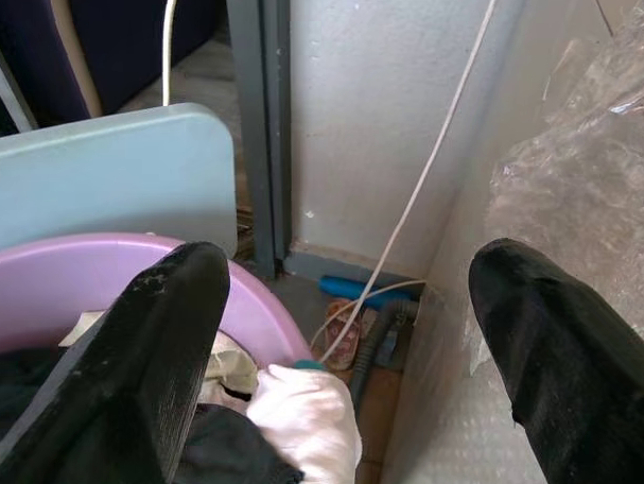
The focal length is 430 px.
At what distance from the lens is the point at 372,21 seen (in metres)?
0.643

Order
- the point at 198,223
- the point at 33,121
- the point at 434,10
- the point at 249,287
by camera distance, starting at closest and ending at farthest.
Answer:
1. the point at 249,287
2. the point at 198,223
3. the point at 434,10
4. the point at 33,121

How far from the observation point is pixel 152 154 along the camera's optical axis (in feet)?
1.198

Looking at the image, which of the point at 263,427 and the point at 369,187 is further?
the point at 369,187

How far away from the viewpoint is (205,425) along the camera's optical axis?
0.278 metres

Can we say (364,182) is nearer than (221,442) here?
No

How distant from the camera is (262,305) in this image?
29.8cm

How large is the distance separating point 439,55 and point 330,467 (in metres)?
0.611

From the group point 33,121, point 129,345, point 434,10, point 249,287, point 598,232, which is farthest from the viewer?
point 33,121

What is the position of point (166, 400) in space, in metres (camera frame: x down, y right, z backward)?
(0.025, -0.024, -0.066)

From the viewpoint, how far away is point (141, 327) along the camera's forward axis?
6.4cm

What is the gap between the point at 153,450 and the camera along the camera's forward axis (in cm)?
6.4

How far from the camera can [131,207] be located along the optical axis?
1.249ft

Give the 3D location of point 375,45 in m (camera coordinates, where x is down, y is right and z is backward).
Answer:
(-0.308, 0.083, -0.666)

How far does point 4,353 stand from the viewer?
0.333 m

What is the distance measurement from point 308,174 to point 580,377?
2.703ft

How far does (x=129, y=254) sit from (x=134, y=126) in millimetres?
103

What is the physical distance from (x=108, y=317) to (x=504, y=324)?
0.074 meters

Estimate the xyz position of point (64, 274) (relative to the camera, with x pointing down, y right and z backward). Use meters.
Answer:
(0.026, -0.209, -0.346)

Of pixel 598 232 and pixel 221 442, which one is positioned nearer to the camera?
pixel 598 232

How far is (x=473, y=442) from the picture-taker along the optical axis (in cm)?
28.7

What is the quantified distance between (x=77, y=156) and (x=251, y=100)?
1.452ft

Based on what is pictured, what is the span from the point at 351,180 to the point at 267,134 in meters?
0.189
